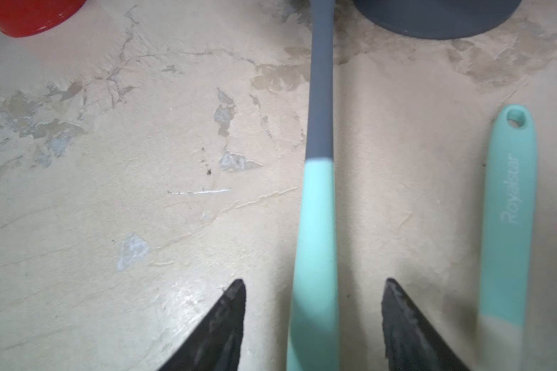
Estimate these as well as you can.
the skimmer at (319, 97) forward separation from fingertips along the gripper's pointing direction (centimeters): 6.8
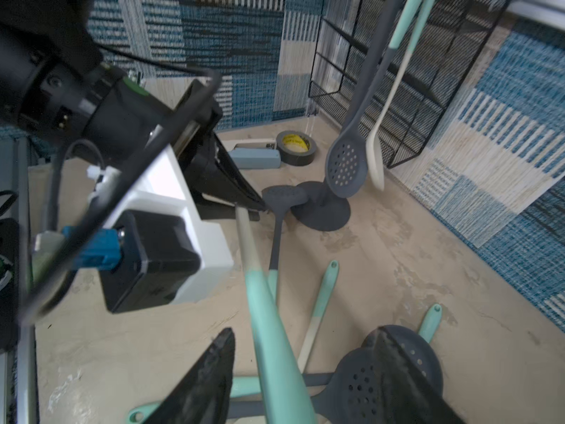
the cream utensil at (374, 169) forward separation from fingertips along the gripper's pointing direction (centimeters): 32.8
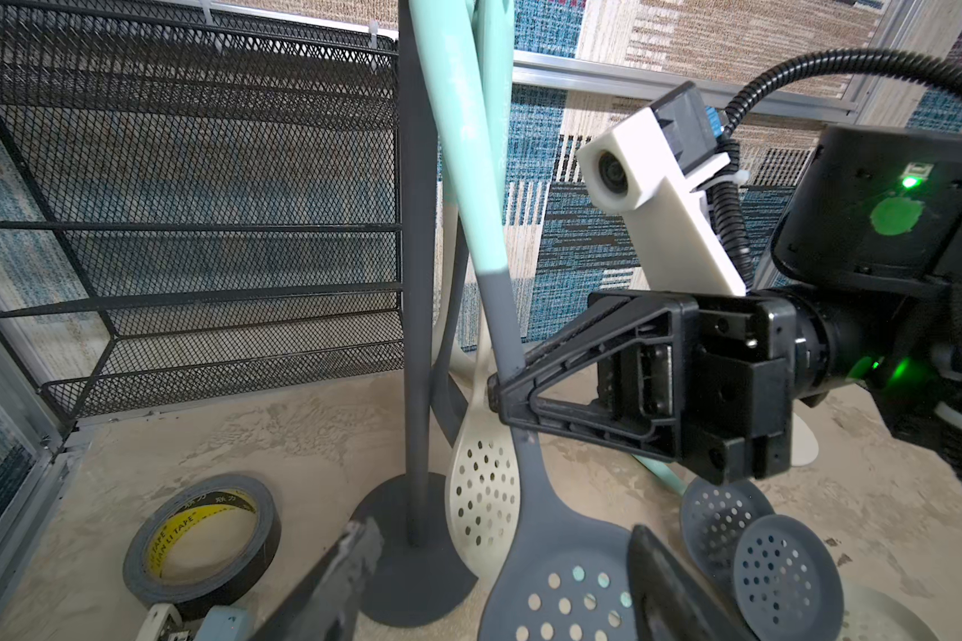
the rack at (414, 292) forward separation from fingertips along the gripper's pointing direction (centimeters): 14.5
